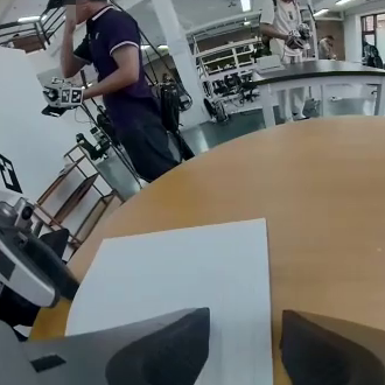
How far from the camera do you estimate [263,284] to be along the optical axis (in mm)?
115

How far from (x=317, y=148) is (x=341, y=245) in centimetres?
15.9

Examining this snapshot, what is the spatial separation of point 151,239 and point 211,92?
417.8cm

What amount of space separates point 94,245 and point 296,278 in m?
0.27

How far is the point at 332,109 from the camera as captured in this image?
2178 mm

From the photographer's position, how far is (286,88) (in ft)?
2.66

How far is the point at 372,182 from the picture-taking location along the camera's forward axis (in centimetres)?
12.9

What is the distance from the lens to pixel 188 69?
308.9cm

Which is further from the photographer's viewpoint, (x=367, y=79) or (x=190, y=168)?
(x=367, y=79)

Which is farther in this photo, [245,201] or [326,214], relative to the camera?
[245,201]

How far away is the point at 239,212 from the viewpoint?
179 millimetres

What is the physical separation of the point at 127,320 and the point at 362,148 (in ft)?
1.16

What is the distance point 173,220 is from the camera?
0.703 ft

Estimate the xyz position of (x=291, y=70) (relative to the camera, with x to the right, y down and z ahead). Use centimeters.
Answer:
(54.0, -78.6, 89.7)

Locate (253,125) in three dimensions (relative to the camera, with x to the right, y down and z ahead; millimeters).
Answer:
(892, -1070, 2604)

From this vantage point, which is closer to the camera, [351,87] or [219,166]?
[219,166]

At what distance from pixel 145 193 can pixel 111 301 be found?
170 mm

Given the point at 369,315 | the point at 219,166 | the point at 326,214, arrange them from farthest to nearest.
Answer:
the point at 219,166, the point at 326,214, the point at 369,315

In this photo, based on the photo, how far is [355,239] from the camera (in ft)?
0.33

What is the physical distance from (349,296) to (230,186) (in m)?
0.18

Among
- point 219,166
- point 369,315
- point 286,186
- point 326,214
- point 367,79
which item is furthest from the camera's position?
point 367,79

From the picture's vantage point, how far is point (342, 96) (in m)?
2.37

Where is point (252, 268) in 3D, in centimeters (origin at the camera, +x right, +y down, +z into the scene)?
(4.7, 6.1, 12.9)
